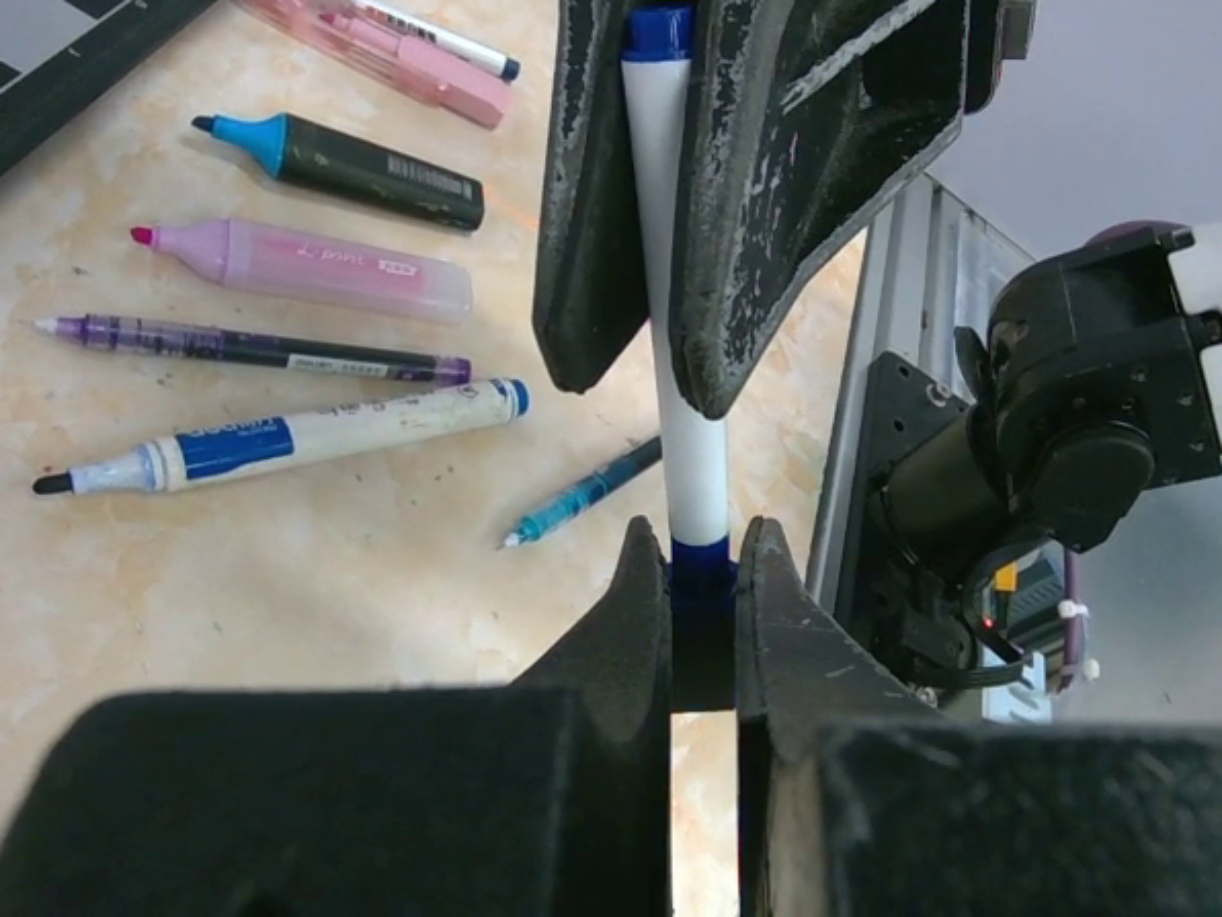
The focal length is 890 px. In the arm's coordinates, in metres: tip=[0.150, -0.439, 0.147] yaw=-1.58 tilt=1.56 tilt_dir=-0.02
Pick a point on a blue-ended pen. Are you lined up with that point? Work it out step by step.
Blue-ended pen: pixel (632, 464)
Going straight down, the gripper lands at: (452, 767)
Offset right in the picture ≈ 0.044 m
Offset up in the picture ≈ 0.116 m
Picture right, in the arm's axes = (cos(yaw), sin(yaw)) = (cos(-1.58), sin(-1.58)) = (-0.009, -1.000)
Picture up, in the arm's axes = (-sin(yaw), cos(yaw)) = (1.000, -0.009)
Move = offset right × picture right + offset up × picture up = 0.044 × (-0.009, -1.000) + 0.116 × (1.000, -0.009) = (0.116, -0.045) m
New position = tip + move = (0.150, -0.439) + (0.116, -0.045) = (0.266, -0.484) m
Distance to move = √(0.116² + (-0.045)²) = 0.124 m
Lined up (within 0.02 m)? 0.124 ≥ 0.02, so no
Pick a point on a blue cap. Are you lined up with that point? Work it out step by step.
Blue cap: pixel (661, 25)
Going straight down, the gripper lands at: (452, 767)
Offset right in the picture ≈ -0.047 m (measured parallel to the ground, though from here the point appears right of the landing spot)
Offset up in the picture ≈ 0.017 m
Picture right, in the arm's axes = (cos(yaw), sin(yaw)) = (cos(-1.58), sin(-1.58)) = (-0.009, -1.000)
Picture up, in the arm's axes = (-sin(yaw), cos(yaw)) = (1.000, -0.009)
Move = offset right × picture right + offset up × picture up = -0.047 × (-0.009, -1.000) + 0.017 × (1.000, -0.009) = (0.017, 0.047) m
New position = tip + move = (0.150, -0.439) + (0.017, 0.047) = (0.167, -0.392) m
Distance to move = √(0.017² + 0.047²) = 0.050 m
Lined up (within 0.02 m)? 0.050 ≥ 0.02, so no
